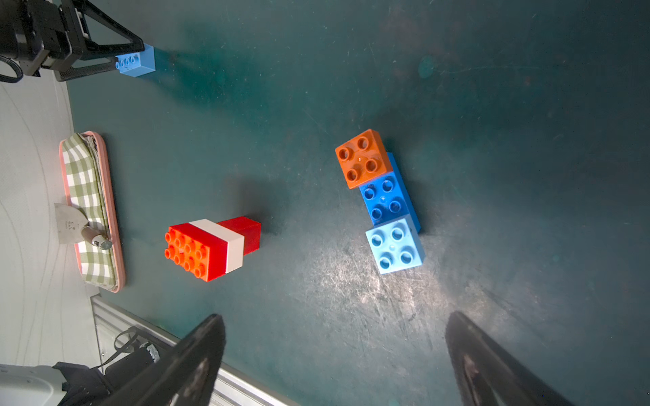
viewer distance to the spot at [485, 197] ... 16.8 cm
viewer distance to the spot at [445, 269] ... 18.6 cm
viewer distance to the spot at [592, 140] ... 13.9 cm
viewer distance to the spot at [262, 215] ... 27.4 cm
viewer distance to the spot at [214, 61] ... 28.5 cm
